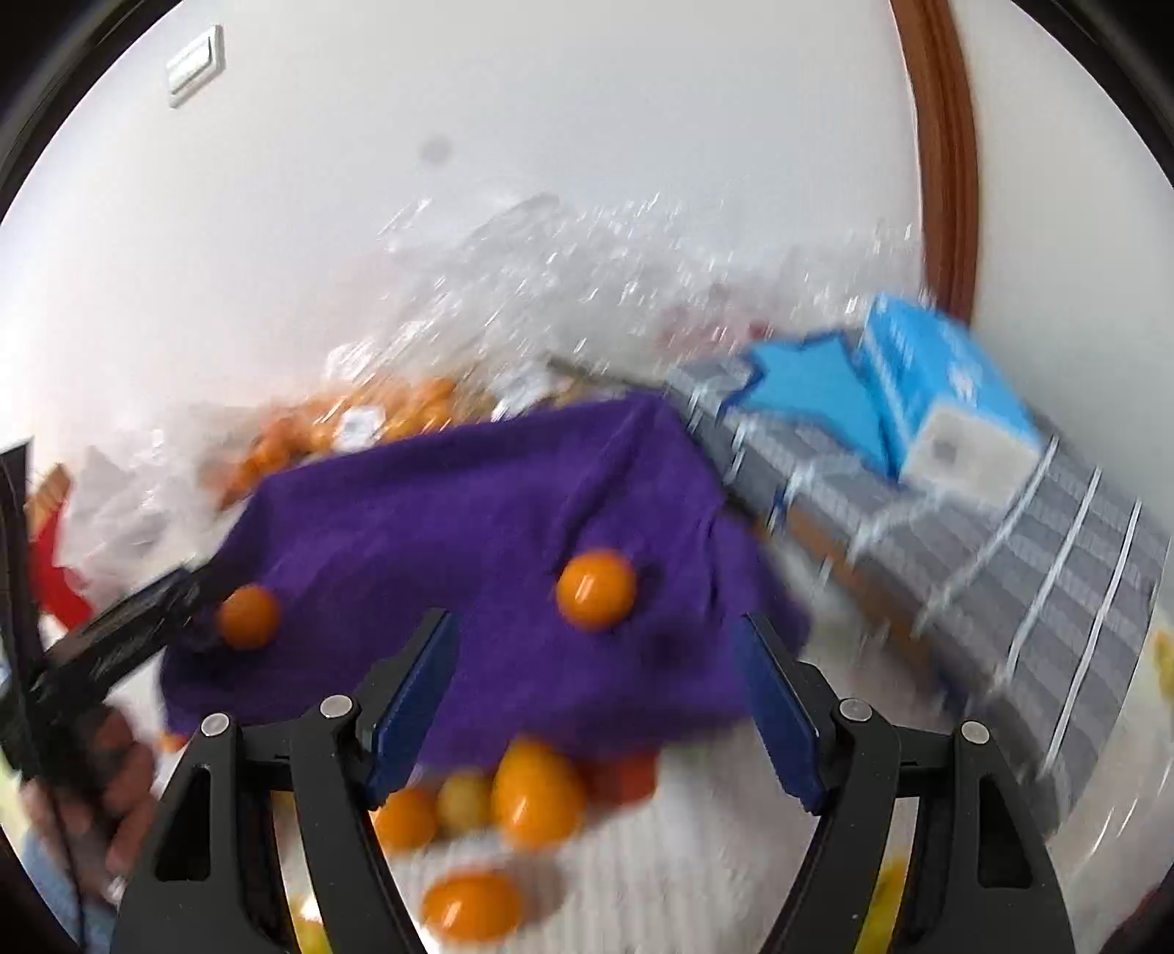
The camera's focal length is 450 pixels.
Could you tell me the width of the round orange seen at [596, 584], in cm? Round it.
Roughly 4 cm.
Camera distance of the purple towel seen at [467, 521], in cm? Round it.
Roughly 27 cm.
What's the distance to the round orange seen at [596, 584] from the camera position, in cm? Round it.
Roughly 19 cm.
